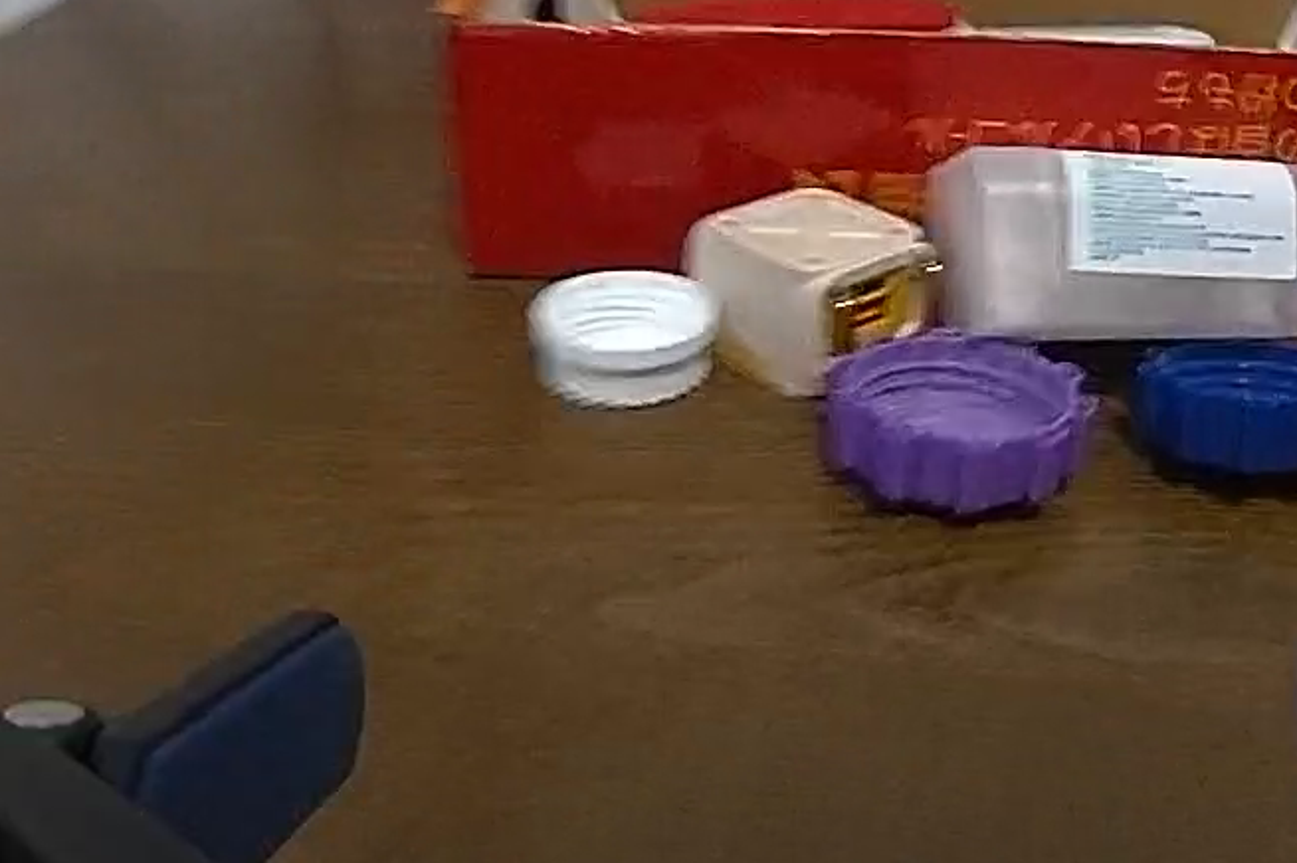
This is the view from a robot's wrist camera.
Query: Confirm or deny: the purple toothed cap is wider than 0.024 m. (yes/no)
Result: Yes
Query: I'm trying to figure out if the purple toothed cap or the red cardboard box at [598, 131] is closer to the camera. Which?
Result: The purple toothed cap
